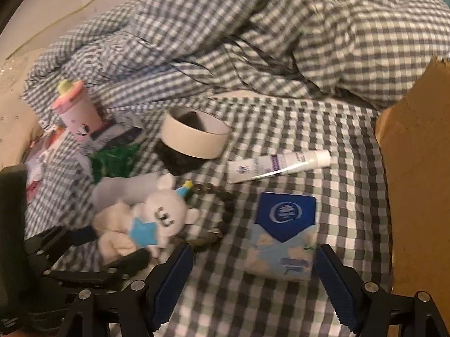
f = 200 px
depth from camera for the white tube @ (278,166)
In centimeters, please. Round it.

It's 21 centimeters away.

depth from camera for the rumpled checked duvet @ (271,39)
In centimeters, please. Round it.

It's 24 centimeters away.

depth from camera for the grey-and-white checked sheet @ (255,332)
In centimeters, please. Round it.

It's 13 centimeters away.

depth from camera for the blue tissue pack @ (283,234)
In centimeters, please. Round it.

It's 16 centimeters away.

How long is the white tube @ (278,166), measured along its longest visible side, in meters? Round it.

I make the white tube @ (278,166) about 0.12 meters.

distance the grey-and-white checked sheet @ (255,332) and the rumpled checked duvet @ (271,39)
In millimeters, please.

Somewhere around 358 millimeters.

